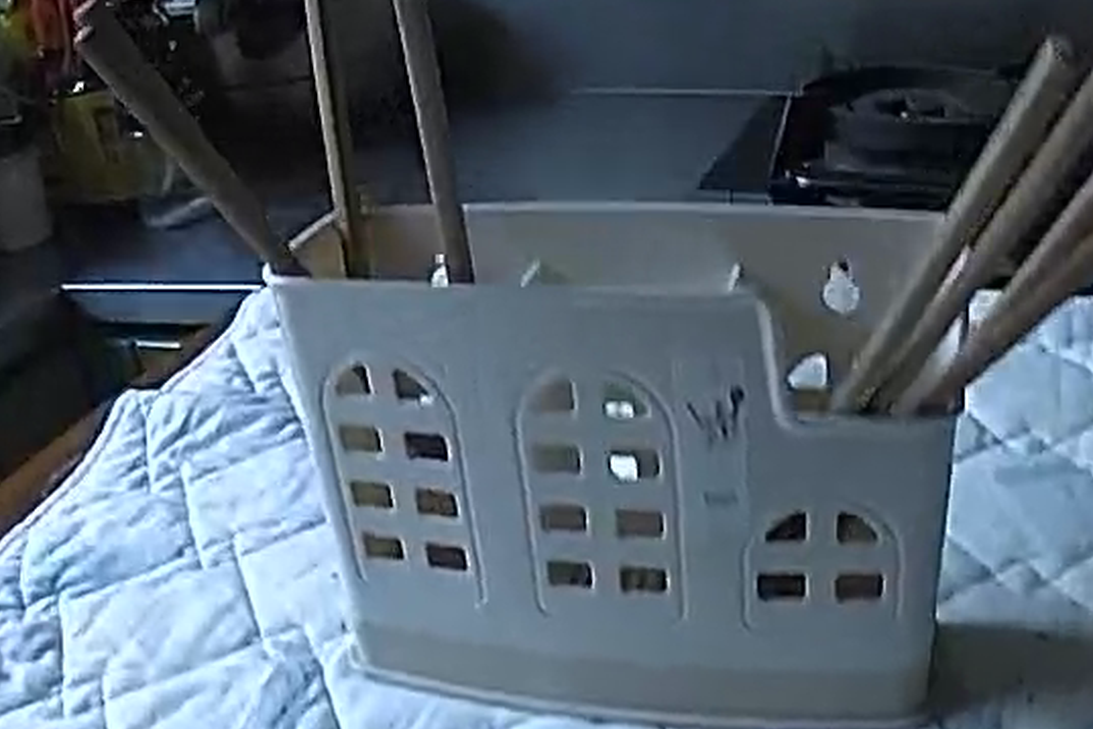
[request] I'm curious how wide the holder is. Tell me briefly.
[reply] To fit around the holder, the fingers should spread 7.2 inches.
[request] What's the z-distance of the holder from the camera? Tell me briefly.
[reply] In camera coordinates, the holder has a depth of 13.6 inches.
